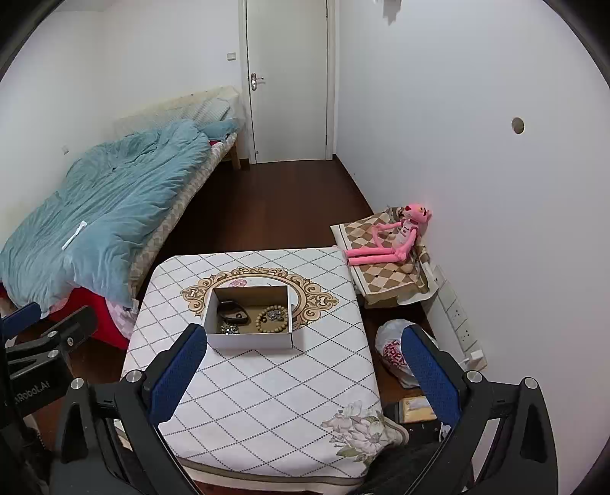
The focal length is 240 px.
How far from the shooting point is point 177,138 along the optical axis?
4.543 feet

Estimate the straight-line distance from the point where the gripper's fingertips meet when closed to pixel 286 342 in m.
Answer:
0.347

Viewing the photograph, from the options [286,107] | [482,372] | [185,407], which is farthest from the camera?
[286,107]

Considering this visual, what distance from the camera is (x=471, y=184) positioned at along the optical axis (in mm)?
579

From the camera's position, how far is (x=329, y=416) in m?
0.363

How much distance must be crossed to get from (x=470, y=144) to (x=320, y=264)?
623mm

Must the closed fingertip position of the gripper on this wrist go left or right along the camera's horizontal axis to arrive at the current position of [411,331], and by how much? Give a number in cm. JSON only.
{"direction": "right", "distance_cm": 5.0}

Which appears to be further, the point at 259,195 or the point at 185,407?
the point at 259,195

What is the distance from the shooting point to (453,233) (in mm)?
715

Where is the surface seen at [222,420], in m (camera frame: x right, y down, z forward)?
(-0.151, 0.307, 0.350)

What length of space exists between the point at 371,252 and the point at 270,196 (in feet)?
3.812

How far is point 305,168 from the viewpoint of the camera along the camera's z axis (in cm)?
234.9

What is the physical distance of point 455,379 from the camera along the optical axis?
0.210ft

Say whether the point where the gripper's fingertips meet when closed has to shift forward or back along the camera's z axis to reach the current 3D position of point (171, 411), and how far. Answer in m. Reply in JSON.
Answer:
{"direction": "back", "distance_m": 0.063}

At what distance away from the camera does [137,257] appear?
0.688m

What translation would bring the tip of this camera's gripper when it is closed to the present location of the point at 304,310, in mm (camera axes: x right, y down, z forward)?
(2, 86, 417)

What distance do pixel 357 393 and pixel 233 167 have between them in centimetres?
253.3

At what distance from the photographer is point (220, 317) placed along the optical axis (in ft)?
1.689

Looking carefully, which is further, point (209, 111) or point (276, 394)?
point (209, 111)

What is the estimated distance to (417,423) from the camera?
0.611 m

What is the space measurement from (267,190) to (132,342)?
1.745 meters

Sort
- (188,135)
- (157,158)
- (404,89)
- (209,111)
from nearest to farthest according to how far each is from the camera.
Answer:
(404,89) < (157,158) < (188,135) < (209,111)

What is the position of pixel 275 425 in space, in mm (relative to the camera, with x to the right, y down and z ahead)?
(-50, 305, 350)

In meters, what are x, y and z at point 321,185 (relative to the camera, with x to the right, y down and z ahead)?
(0.173, -0.666, 2.054)

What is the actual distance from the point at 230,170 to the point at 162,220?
5.764ft

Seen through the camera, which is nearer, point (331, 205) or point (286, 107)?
point (331, 205)

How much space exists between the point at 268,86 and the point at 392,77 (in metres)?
1.510
